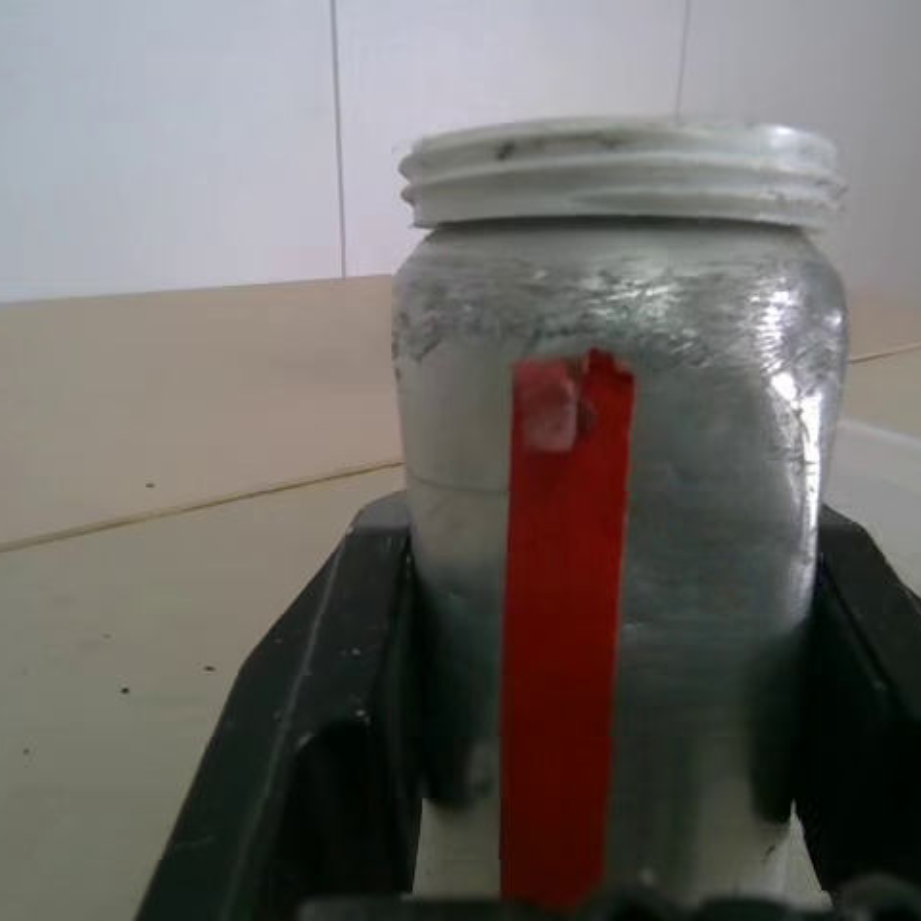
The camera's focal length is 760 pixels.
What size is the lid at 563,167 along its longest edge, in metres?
About 0.038 metres.
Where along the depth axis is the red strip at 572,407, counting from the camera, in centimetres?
About 5.8 centimetres.
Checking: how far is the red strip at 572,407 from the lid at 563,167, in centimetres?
About 2.0 centimetres.
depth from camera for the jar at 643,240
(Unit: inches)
About 2.4 inches.
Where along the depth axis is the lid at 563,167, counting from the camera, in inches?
About 2.4 inches.
